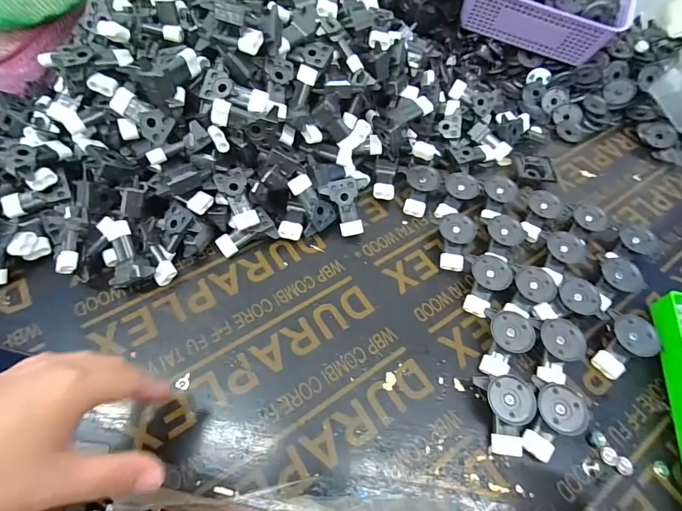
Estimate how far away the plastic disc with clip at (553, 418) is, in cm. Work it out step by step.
Edge pixels: (571, 387), (543, 462)
Real size ≈ 7.4 cm
Size in the image = √((571 − 543)² + (462 − 387)²) = 80 px
Focal length ≈ 370 px
Distance = focal length × real size ÷ size in the image = 370 × 7.4 ÷ 80 = 34.2 cm
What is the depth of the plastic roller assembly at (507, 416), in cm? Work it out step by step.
Edge pixels: (500, 375), (522, 456)
Real size ≈ 7.7 cm
Size in the image = √((522 − 500)² + (456 − 375)²) = 84 px
Distance = focal length × real size ÷ size in the image = 370 × 7.7 ÷ 84 = 33.9 cm
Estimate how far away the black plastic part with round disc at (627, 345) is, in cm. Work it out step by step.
Edge pixels: (643, 317), (613, 380)
Real size ≈ 7.3 cm
Size in the image = √((643 − 613)² + (380 − 317)²) = 70 px
Distance = focal length × real size ÷ size in the image = 370 × 7.3 ÷ 70 = 38.6 cm
